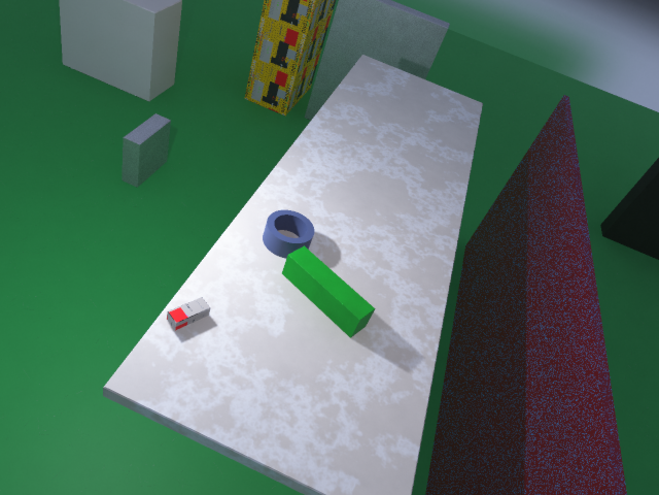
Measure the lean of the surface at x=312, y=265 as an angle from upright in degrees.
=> 90°
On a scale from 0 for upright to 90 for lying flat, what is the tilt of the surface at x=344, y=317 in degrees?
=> 0°
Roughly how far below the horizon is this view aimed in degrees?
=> 40°
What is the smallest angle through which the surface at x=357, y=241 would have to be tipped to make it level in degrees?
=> 0°
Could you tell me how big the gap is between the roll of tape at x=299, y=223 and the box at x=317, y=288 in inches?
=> 0.7 in
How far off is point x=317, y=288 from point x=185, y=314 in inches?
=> 10.5 in
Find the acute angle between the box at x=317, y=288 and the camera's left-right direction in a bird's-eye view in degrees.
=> 42°
